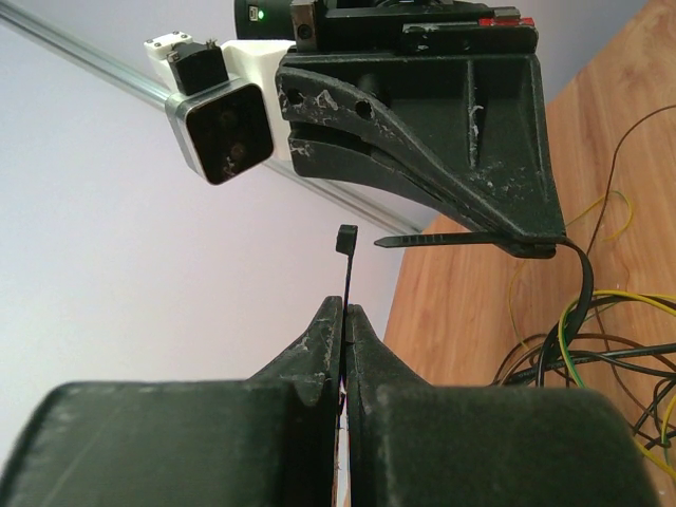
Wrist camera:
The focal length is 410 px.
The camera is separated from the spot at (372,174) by 17.2 cm.
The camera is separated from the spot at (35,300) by 57.7 cm.
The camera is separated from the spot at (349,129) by 16.0 cm.
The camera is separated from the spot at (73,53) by 81.9 cm.
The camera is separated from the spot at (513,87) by 15.5 cm.
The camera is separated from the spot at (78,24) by 80.6 cm.
